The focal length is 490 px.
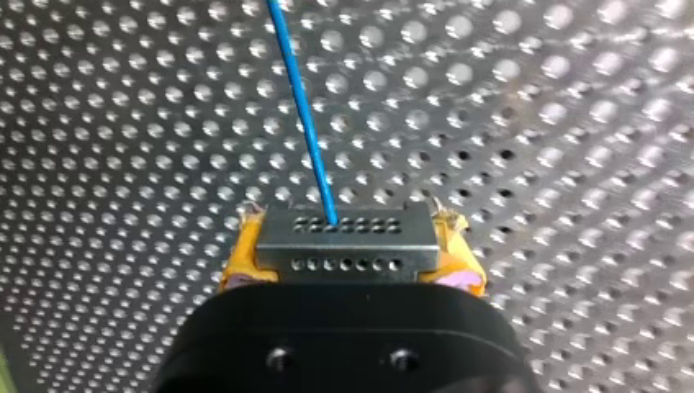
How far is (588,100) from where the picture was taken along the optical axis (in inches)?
8.26

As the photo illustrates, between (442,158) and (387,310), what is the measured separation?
0.170 m

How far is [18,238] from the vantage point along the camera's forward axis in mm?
389

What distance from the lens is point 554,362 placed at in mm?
265

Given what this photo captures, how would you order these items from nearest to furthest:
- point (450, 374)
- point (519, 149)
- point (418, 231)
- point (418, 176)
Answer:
1. point (450, 374)
2. point (418, 231)
3. point (519, 149)
4. point (418, 176)

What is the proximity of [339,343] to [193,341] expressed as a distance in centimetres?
2.3

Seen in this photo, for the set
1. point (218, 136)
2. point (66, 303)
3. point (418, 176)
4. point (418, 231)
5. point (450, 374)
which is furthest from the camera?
point (66, 303)

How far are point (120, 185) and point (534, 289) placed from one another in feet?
0.861

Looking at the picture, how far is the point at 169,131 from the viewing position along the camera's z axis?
293mm

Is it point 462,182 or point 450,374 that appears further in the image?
point 462,182

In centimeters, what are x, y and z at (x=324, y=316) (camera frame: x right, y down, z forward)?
(-0.3, 1.9, 8.1)

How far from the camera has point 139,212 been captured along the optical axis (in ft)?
1.078

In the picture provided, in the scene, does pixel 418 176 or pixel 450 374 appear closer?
pixel 450 374

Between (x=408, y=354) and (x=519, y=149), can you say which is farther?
(x=519, y=149)

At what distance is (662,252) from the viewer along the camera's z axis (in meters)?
0.224

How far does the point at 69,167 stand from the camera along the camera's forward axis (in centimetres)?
33.5

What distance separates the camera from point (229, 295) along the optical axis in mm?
86

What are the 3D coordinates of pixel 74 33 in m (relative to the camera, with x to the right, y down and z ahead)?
(-0.160, -0.100, 0.291)

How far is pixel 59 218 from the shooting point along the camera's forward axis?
1.178 ft

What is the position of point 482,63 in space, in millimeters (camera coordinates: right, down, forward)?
(61, -62, 218)

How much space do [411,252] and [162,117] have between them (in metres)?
0.224

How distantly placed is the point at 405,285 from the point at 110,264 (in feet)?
1.079

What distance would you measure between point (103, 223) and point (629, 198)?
1.056 ft
